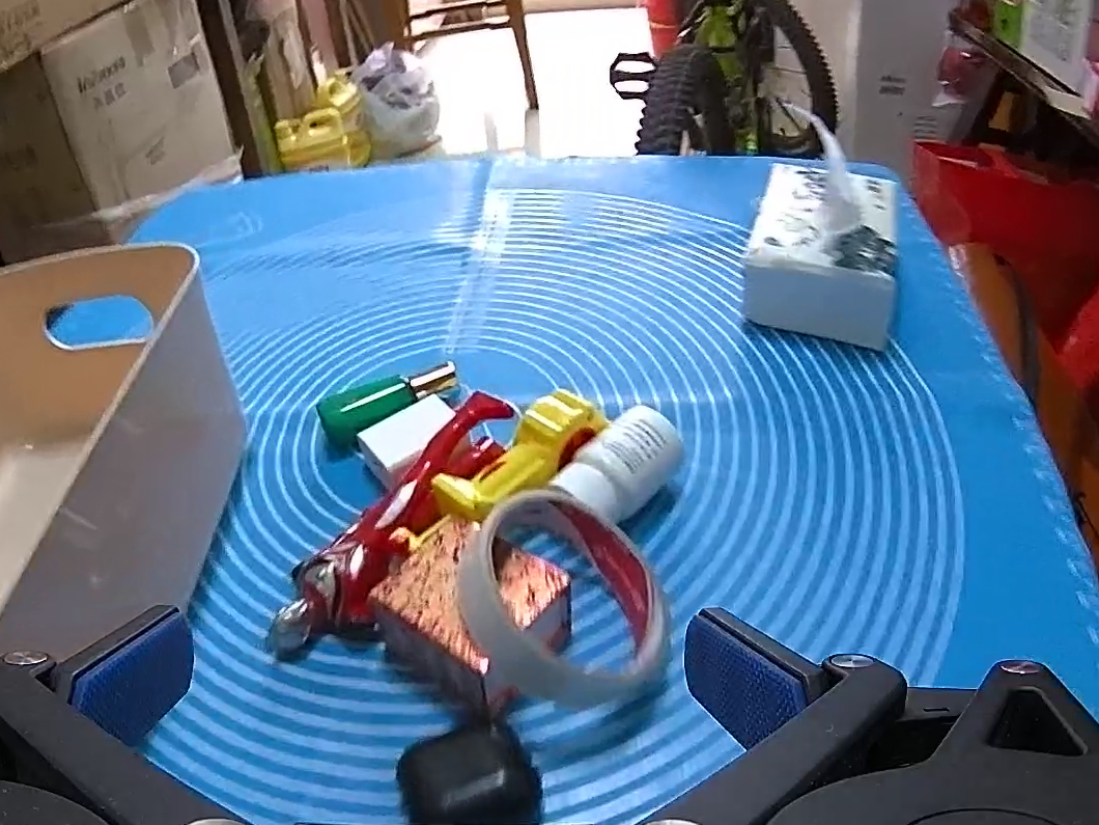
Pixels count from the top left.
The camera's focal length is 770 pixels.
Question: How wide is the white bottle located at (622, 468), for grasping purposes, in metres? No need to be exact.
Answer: Looks like 0.04 metres.

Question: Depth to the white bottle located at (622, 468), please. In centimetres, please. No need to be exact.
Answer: 32 centimetres from the camera.

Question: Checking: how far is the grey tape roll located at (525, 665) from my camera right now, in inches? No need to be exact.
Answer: It's about 10 inches away.

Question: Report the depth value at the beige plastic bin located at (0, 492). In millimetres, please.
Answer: About 419 millimetres from the camera.

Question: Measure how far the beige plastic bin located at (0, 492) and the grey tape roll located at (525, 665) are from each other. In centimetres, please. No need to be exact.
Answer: My estimate is 35 centimetres.

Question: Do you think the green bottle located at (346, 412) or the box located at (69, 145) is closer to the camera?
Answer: The green bottle sits closer.

